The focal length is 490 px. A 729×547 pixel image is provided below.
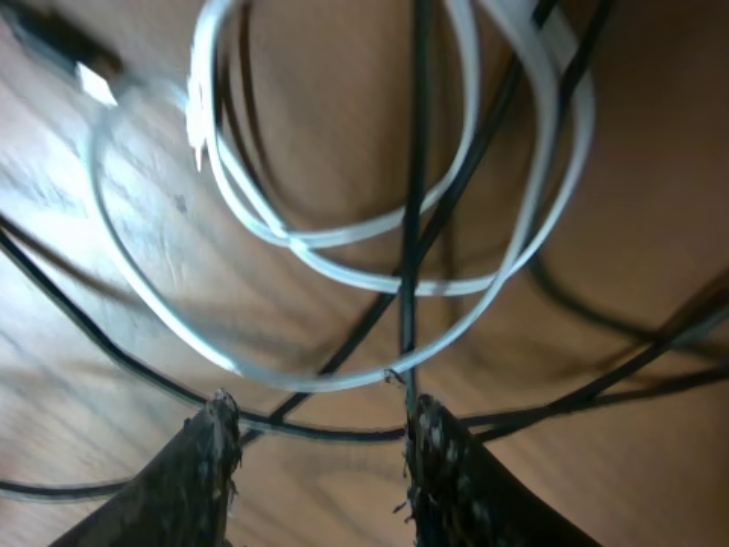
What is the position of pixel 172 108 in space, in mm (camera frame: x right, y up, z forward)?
(-59, 51, 146)

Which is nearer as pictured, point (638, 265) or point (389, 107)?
point (389, 107)

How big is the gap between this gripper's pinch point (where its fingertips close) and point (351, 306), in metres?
0.089

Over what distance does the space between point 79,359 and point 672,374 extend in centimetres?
23.5

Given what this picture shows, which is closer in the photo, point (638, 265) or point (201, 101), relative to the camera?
point (201, 101)

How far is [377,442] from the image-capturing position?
8.11 inches

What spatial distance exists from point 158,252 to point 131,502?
4.51 inches

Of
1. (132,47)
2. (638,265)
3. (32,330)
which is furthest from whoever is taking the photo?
(638,265)

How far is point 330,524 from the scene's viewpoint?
0.724 feet

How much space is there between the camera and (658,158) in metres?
0.176

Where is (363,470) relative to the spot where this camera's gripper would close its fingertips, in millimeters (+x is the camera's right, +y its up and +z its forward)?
(10, -49, 116)

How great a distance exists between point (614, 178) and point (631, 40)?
0.043 metres

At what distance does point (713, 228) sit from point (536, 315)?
0.224ft

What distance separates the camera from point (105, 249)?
0.524 feet

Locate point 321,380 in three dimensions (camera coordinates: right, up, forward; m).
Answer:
(-0.017, -0.041, 0.191)

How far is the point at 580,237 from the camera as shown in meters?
0.183

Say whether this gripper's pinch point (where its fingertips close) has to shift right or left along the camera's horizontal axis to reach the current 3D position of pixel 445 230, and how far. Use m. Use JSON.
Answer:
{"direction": "right", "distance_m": 0.038}

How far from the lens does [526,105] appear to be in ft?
0.531

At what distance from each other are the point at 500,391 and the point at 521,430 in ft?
0.079

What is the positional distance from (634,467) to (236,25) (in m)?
0.242

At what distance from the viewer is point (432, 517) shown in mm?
69

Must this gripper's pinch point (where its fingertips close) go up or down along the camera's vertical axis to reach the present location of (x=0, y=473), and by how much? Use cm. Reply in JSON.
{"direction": "down", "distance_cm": 4.9}

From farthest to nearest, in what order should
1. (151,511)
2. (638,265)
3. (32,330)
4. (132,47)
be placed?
(638,265), (32,330), (132,47), (151,511)

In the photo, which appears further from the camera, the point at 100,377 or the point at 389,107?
the point at 100,377

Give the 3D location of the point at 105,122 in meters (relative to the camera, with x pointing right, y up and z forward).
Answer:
(-0.080, 0.047, 0.144)

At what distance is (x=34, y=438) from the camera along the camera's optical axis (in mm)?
185

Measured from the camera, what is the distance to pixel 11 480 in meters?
0.192
